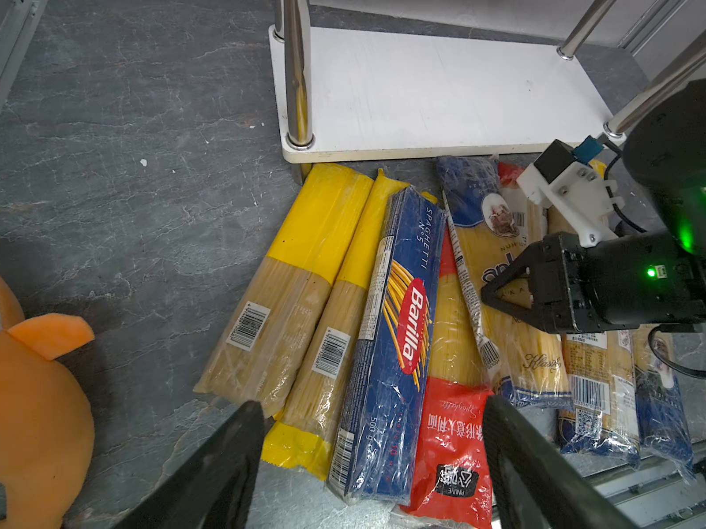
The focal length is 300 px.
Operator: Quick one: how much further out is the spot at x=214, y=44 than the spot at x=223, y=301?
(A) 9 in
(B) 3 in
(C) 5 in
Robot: C
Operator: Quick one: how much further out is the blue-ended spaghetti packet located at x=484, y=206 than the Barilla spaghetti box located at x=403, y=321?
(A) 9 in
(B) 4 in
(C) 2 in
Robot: C
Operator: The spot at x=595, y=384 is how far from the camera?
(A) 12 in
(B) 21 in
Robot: A
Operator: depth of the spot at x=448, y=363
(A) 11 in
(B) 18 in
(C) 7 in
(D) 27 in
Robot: A
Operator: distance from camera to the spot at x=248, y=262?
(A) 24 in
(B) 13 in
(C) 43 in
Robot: B
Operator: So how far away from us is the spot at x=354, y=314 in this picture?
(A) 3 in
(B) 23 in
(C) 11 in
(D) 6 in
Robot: C
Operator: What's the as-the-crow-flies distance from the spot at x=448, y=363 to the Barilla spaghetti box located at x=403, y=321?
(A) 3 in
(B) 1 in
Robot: A
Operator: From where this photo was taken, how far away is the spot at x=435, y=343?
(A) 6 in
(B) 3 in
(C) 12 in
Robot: C
